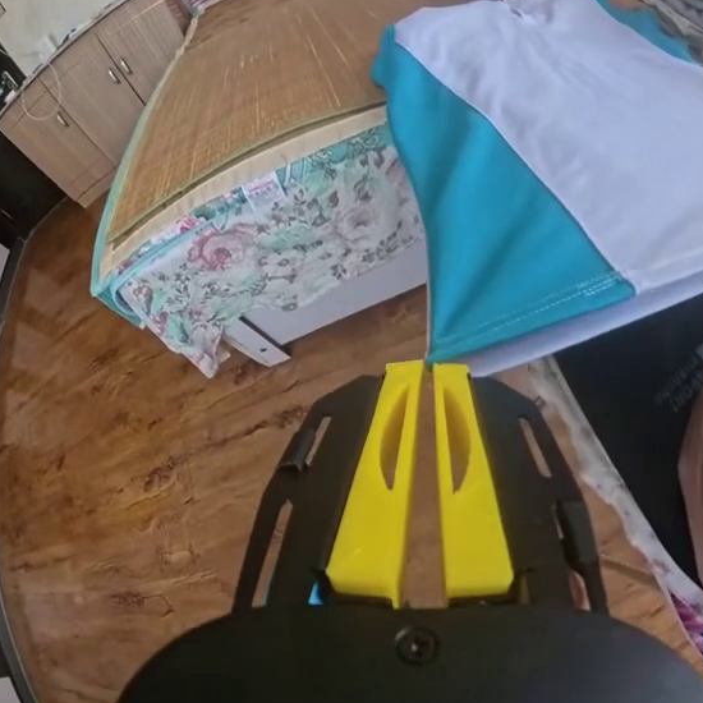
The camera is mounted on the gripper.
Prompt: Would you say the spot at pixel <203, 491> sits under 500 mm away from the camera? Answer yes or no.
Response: No

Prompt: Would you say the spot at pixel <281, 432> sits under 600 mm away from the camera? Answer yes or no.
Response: No

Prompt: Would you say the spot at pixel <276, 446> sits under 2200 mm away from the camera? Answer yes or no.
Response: Yes

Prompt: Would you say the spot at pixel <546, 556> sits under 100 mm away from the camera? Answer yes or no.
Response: Yes

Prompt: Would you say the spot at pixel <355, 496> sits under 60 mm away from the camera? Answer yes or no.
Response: No

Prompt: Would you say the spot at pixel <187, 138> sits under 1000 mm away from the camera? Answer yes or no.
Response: Yes

